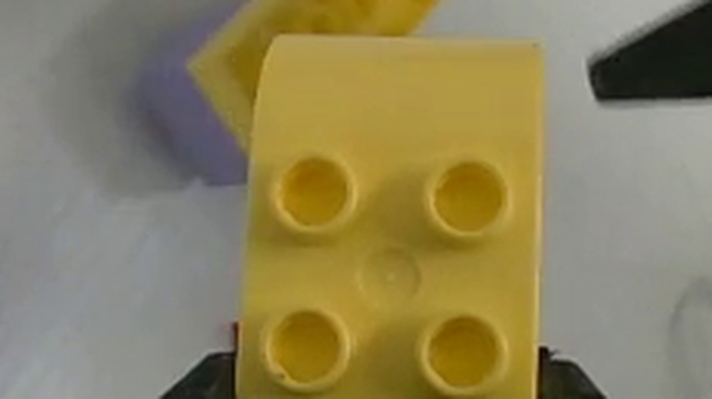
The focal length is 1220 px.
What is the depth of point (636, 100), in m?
0.198
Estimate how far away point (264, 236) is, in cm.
13.0
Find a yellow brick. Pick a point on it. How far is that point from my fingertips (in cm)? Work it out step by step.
Where the fingertips would meet: pixel (390, 387), depth ~ 14.9 cm
Yellow brick: pixel (394, 171), depth ~ 13.1 cm
Forward = object depth - fingertip depth = 13.1 - 14.9 = -1.8 cm
Right of the fingertips ~ 0.1 cm
Down from the fingertips ~ -2.5 cm
Total distance = sqrt(forward**2 + right**2 + down**2) = sqrt((-1.8)**2 + 0.1**2 + (-2.5)**2) = 3.1 cm
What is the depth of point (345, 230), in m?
0.129
